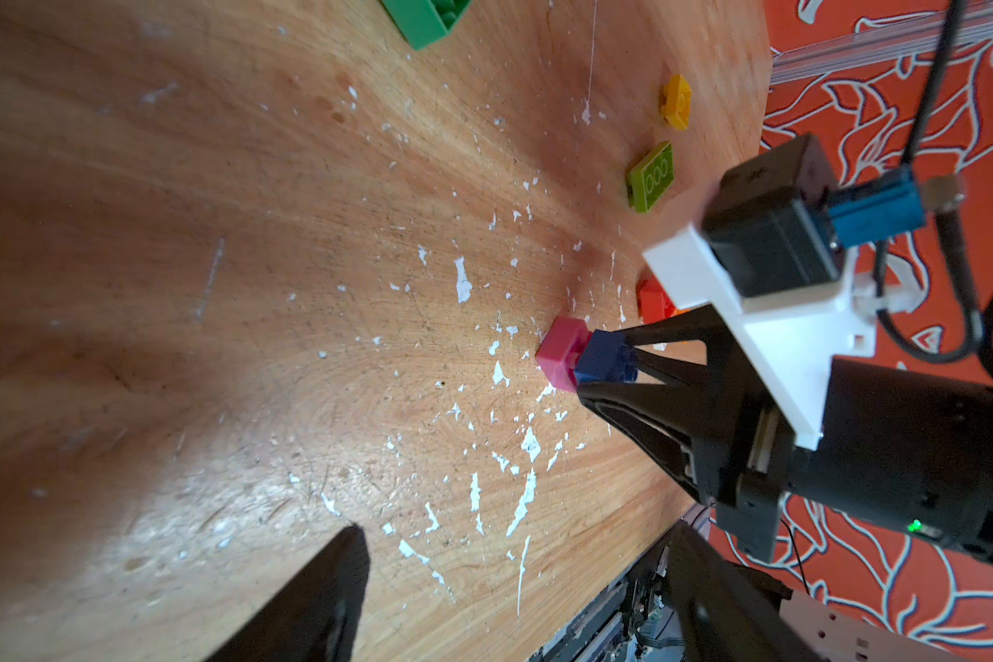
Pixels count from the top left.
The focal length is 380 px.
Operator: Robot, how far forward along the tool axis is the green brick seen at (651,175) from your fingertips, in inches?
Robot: 10 in
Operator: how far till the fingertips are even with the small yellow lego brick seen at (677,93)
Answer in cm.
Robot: 30 cm
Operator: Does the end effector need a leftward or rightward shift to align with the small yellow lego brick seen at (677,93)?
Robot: right
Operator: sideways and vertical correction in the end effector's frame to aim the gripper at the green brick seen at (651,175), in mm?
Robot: right 105 mm, up 54 mm
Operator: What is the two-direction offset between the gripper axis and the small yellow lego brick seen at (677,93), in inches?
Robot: right 5 in, up 4 in
